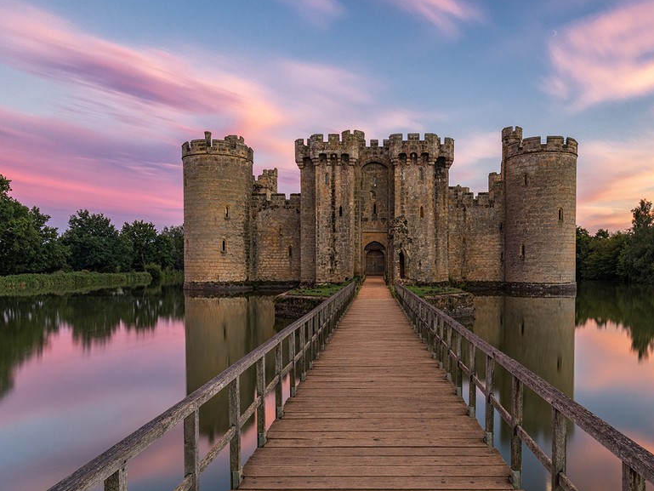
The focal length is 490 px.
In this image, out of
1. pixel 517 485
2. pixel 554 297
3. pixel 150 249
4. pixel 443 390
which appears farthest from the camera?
pixel 150 249

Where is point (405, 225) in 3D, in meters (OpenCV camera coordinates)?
(4.64, -1.15, 28.35)

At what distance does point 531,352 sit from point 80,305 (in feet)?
83.2

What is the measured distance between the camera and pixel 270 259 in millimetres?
35788

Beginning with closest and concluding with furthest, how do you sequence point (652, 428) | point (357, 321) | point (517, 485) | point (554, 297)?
1. point (517, 485)
2. point (652, 428)
3. point (357, 321)
4. point (554, 297)

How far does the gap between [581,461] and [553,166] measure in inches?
1064

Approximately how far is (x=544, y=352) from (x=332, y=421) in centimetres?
1027

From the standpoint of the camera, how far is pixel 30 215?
49.4m

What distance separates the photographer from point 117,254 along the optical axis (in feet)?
194

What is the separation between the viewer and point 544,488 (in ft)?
17.7

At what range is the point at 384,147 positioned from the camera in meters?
32.6

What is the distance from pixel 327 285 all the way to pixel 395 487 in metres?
24.0

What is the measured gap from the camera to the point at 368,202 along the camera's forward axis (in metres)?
33.1

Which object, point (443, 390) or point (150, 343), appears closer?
point (443, 390)

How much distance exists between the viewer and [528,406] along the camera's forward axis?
884 cm

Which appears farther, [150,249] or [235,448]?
[150,249]

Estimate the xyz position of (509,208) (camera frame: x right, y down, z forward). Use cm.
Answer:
(1262, -255, 3281)

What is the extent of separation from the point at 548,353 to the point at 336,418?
10.2 metres

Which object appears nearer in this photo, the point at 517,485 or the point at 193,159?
the point at 517,485

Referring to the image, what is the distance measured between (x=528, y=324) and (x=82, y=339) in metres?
16.3

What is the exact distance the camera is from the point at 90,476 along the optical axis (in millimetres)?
1984

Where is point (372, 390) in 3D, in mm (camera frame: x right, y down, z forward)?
(634, 1994, 6583)

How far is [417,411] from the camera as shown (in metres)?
5.56
